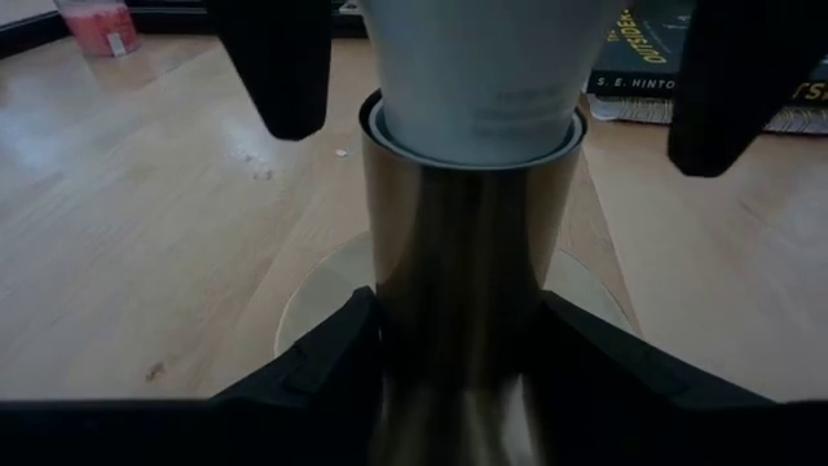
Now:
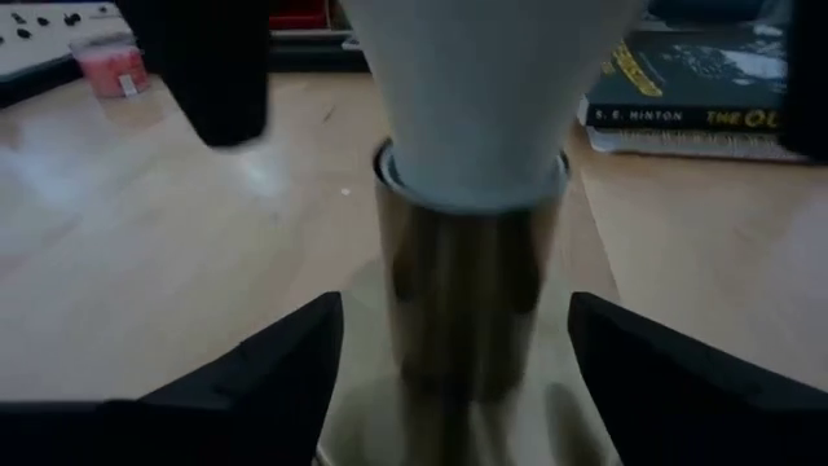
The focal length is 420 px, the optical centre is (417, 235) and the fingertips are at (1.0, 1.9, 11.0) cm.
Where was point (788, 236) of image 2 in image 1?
[791, 209]
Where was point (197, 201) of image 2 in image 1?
[186, 161]
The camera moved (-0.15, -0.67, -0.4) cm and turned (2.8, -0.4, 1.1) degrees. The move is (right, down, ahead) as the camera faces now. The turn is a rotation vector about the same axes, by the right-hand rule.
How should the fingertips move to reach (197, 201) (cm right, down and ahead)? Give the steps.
Same point in image 1: (186, 161)
Lens distortion: small
With the camera's turn undone = (186, 161) rotated by (-2.8, 0.4, -1.1) degrees = (190, 187)
Parallax in y = 187 - 201 = -14 px
Pixels from centre = 187 - 235 = -48 px
Depth = (focal length * move down - pixels from centre * move ahead) / parallax = (420 * (-0.67) - (-48) * (-0.4)) / (-14) = (-281.4 - 19.2) / (-14) = -300.6 / (-14) = 21.5 cm
Right of the camera = (x - centre x) * depth / focal length = (197 - 417) * 21.5 / 420 = -11.3 cm
Down from the camera = (y - centre y) * depth / focal length = (201 - 235) * 21.5 / 420 = -1.7 cm
Offset = (right, down, depth) - fingertips = (-11.3, -1.7, 21.5) - (1.0, 1.9, 11.0) = (-12.3, -3.6, 10.5) cm
Would closing now pinch that exact spot? no
